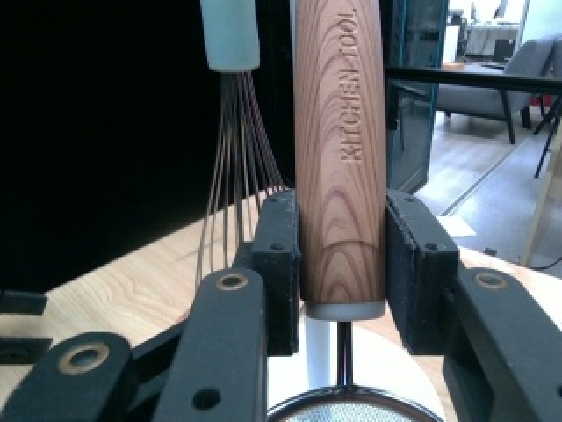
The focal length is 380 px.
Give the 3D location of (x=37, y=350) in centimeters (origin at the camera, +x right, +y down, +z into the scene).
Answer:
(-21.1, 12.2, 35.4)

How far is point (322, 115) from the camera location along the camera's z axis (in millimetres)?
95

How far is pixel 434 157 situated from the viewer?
262.8 cm

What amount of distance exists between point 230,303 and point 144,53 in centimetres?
123.7

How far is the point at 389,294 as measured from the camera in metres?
0.09

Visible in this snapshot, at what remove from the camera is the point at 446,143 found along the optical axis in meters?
2.89

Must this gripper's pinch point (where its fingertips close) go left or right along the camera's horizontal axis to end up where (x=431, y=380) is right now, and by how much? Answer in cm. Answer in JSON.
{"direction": "right", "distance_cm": 12.3}

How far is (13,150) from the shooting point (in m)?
1.01

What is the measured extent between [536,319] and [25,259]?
1.30 meters

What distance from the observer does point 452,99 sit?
2.78 metres

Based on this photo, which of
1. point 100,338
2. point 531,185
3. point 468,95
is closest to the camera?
point 100,338

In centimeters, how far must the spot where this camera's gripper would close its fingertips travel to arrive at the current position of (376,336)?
31.2

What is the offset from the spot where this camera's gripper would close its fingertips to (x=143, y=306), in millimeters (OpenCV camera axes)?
(-183, 108, 363)

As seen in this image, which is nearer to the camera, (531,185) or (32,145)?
(32,145)

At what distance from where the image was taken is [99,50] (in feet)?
3.48

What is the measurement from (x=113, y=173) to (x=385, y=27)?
3.456 ft

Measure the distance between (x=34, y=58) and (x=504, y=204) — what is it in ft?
6.82

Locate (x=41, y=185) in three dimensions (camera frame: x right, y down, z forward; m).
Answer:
(-0.637, -0.068, 1.082)

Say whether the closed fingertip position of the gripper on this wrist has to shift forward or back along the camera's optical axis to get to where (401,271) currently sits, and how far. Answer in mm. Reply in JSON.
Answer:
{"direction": "back", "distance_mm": 30}

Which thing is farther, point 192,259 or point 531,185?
point 531,185

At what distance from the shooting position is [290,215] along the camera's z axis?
0.09 metres

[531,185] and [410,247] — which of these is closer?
[410,247]

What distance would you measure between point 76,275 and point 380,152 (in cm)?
132.0

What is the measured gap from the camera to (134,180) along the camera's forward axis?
1250 mm

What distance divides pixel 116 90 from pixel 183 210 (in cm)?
46.0

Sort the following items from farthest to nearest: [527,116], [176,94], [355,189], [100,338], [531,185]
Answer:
[527,116]
[531,185]
[176,94]
[355,189]
[100,338]

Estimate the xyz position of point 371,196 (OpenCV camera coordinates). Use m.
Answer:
(0.023, -0.004, 0.093)
